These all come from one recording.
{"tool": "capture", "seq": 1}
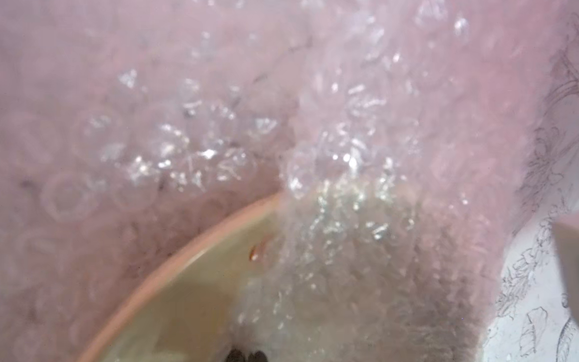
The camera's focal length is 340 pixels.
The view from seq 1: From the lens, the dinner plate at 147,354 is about 8.1 centimeters away.
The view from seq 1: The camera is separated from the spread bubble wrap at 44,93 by 5.7 centimeters.
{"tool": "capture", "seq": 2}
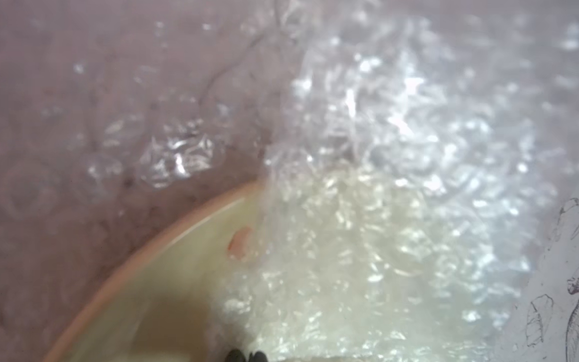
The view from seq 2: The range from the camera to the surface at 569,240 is 23.1 centimeters.
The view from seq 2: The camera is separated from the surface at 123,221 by 7.2 centimeters.
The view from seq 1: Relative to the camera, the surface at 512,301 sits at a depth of 20.8 centimeters.
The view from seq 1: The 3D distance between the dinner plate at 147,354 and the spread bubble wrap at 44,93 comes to 6.2 centimeters.
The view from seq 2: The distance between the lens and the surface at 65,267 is 6.7 centimeters.
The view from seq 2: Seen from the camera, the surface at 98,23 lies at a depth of 6.1 centimeters.
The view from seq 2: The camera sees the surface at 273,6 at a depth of 8.0 centimeters.
